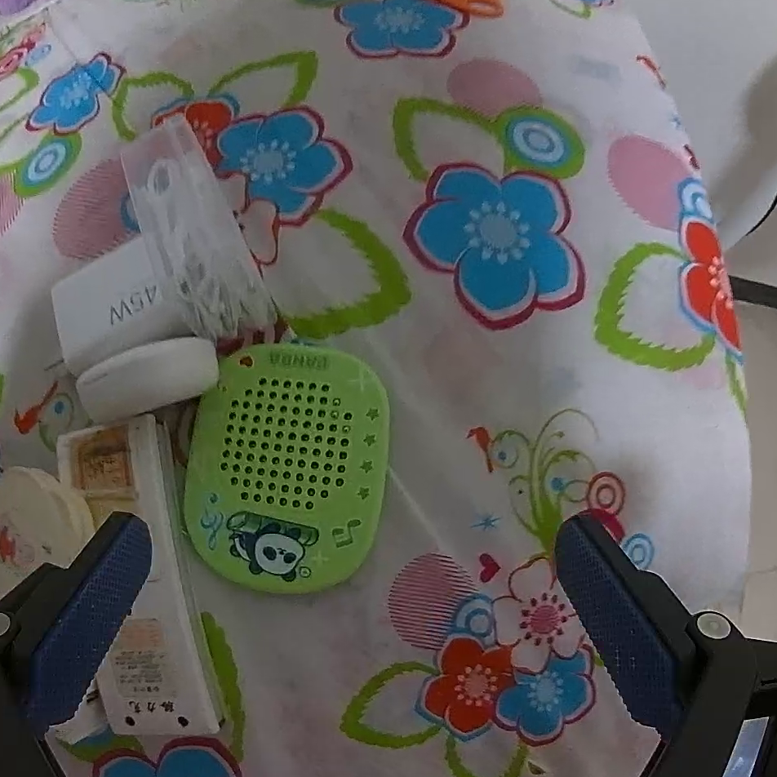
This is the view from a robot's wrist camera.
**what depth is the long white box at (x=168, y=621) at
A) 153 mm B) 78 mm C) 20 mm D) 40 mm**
A) 153 mm

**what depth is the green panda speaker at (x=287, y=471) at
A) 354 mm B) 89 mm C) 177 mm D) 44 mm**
C) 177 mm

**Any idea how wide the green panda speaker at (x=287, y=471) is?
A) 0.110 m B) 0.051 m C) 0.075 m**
C) 0.075 m

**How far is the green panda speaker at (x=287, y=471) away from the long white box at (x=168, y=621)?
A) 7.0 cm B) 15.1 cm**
A) 7.0 cm

